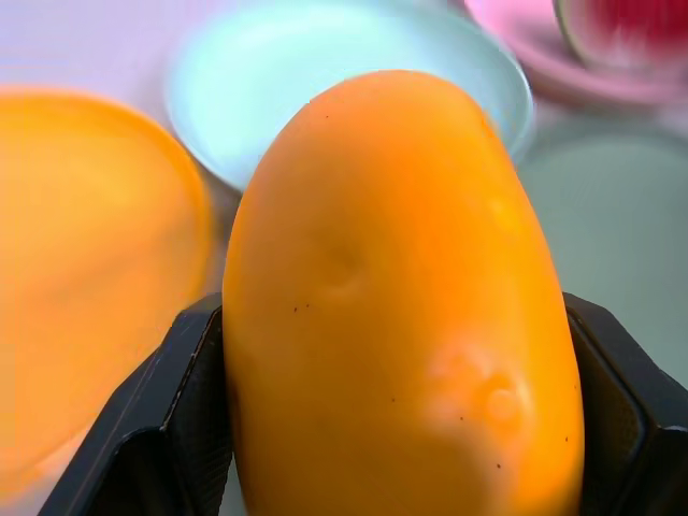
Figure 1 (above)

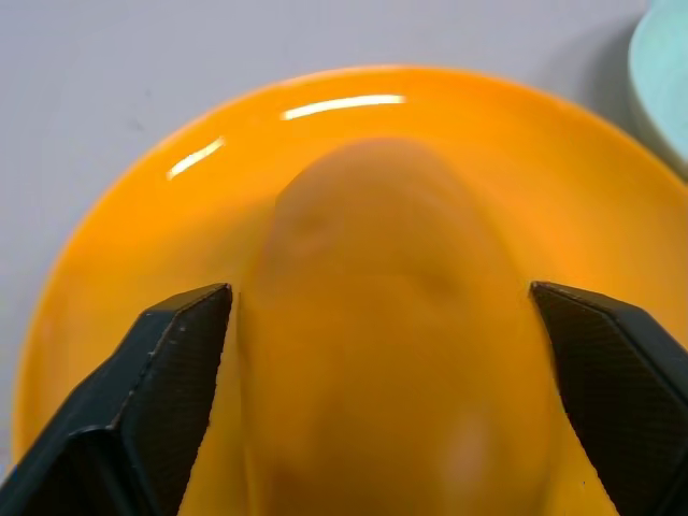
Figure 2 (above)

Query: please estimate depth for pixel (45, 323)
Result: 11.8 cm.
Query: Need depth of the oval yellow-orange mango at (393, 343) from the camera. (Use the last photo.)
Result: 7.2 cm.
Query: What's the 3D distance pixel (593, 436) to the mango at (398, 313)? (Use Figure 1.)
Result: 3.9 cm.
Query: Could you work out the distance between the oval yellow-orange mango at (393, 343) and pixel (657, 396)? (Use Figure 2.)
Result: 4.0 cm.
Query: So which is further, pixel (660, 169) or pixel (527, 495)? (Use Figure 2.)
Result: Pixel (660, 169).
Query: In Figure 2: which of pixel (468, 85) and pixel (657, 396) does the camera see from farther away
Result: Pixel (468, 85).
